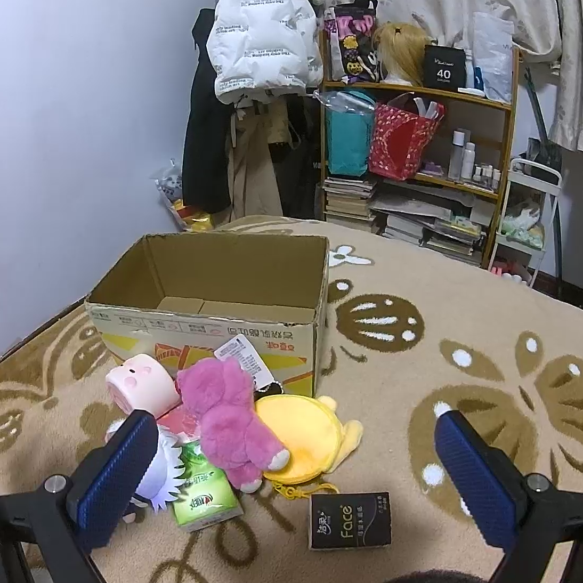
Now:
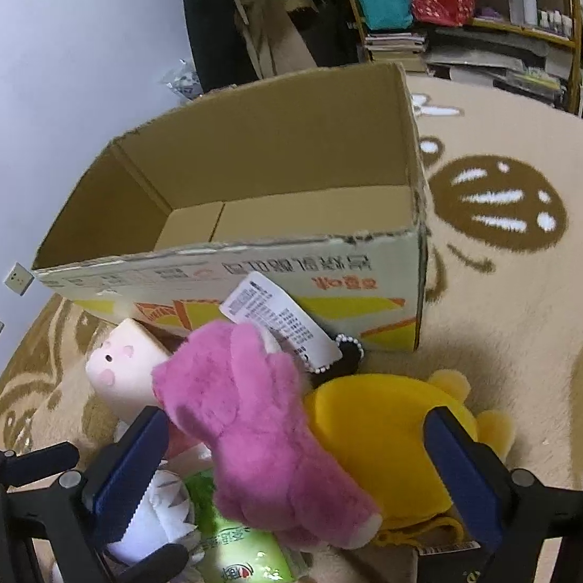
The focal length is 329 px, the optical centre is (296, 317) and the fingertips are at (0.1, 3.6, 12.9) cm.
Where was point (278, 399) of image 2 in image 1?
[245, 391]
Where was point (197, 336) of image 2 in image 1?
[205, 360]
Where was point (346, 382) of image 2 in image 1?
[275, 397]
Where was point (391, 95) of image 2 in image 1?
[320, 254]
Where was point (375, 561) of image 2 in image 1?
[285, 513]
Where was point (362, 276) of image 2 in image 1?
[288, 343]
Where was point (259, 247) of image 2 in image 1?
[247, 321]
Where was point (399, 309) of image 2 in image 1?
[304, 365]
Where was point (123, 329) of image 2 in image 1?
[142, 357]
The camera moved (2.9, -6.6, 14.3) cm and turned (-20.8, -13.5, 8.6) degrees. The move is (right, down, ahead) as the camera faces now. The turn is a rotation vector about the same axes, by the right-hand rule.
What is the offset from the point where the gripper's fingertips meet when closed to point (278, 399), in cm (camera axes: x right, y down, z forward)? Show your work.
Same point in image 1: (245, 391)
Lens distortion: small
Without the rotation = (245, 391) rotated by (20.8, 13.5, -8.6) degrees = (326, 271)
Shift in y = 271 - 399 = -128 px
Pixels from centre = 271 - 317 = -46 px
Depth = (focal length × move down - pixels from centre × move ahead) / shift = (329 × (-6.6) - (-46) × 14.3) / (-128) = (-2171.4 - (-657.8)) / (-128) = -1513.6 / (-128) = 11.8 cm
Right of the camera = (x - centre x) × depth / focal length = (278 - 296) × 11.8 / 329 = -0.6 cm
Down from the camera = (y - centre y) × depth / focal length = (399 - 317) × 11.8 / 329 = 2.9 cm
Offset = (right, down, depth) - fingertips = (-0.6, 2.9, 11.8) - (0.1, 3.6, 12.9) = (-0.7, -0.7, -1.1) cm
Would the fingertips close on that exact spot? yes
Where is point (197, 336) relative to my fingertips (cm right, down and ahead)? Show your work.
Same point in image 1: (205, 360)
Lens distortion: small
Without the rotation = (205, 360) rotated by (20.8, 13.5, -8.6) degrees = (283, 247)
Shift in y = 247 - 336 = -89 px
Pixels from centre = 247 - 317 = -70 px
Depth = (focal length × move down - pixels from centre × move ahead) / shift = (329 × (-6.6) - (-70) × 14.3) / (-89) = (-2171.4 - (-1001)) / (-89) = -1170.4 / (-89) = 13.2 cm
Right of the camera ≈ -4.1 cm
Down from the camera ≈ 0.8 cm
Offset = (right, down, depth) - fingertips = (-4.1, 0.8, 13.2) - (0.1, 3.6, 12.9) = (-4.2, -2.8, 0.3) cm
Would the fingertips close on that exact spot? no
